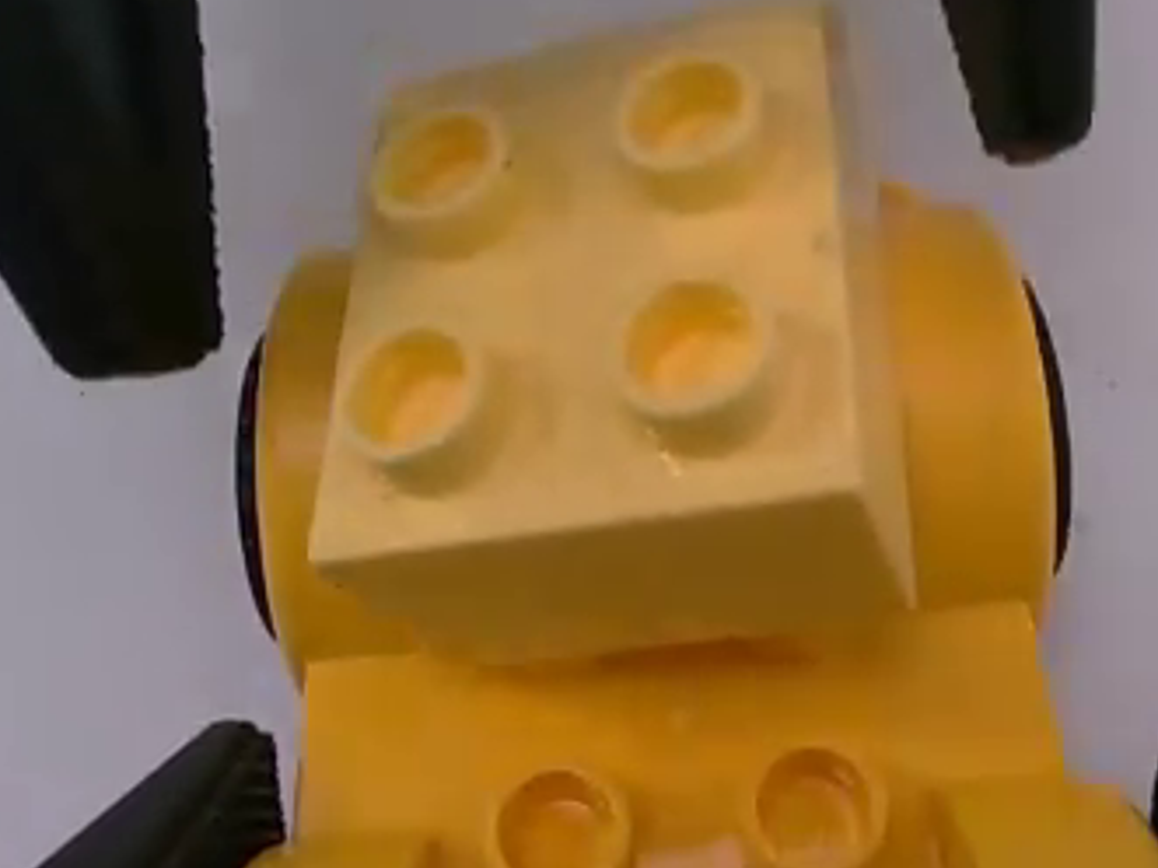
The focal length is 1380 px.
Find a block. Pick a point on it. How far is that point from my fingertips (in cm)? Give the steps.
Where the fingertips would meet: pixel (713, 799), depth ≈ 9.5 cm
Block: pixel (617, 428), depth ≈ 7.7 cm
Ahead = object depth - fingertip depth = 7.7 - 9.5 = -1.8 cm
Right of the fingertips ≈ -0.6 cm
Down from the fingertips ≈ -2.7 cm
Total distance = √(ahead² + right² + down²) = √((-1.8)² + (-0.6)² + (-2.7)²) = 3.3 cm
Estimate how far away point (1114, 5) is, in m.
0.161
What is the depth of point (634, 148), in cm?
8.2
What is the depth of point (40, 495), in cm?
13.0
